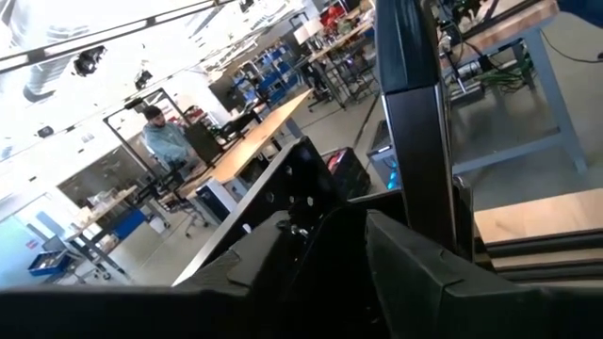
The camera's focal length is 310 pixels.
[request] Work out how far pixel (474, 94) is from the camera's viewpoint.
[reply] 2.20m
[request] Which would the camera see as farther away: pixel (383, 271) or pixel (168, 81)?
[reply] pixel (168, 81)
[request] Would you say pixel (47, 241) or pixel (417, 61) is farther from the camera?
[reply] pixel (47, 241)
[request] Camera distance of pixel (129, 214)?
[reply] 4.55m
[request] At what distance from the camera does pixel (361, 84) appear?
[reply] 5.05m
